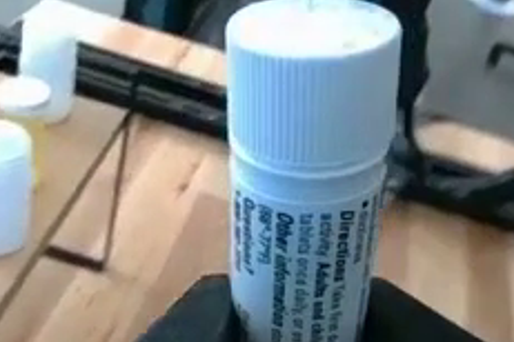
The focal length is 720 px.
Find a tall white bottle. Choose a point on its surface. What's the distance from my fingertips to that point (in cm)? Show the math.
Where the fingertips would meet: pixel (307, 314), depth ≈ 11.0 cm
Tall white bottle: pixel (301, 227), depth ≈ 8.5 cm
Forward = object depth − fingertip depth = 8.5 − 11.0 = -2.5 cm
Right of the fingertips ≈ -0.3 cm
Down from the fingertips ≈ -1.4 cm
Distance = √(forward² + right² + down²) = √((-2.5)² + (-0.3)² + (-1.4)²) = 2.9 cm
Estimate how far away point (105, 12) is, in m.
2.66
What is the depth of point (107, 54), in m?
0.80
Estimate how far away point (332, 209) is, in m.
0.08
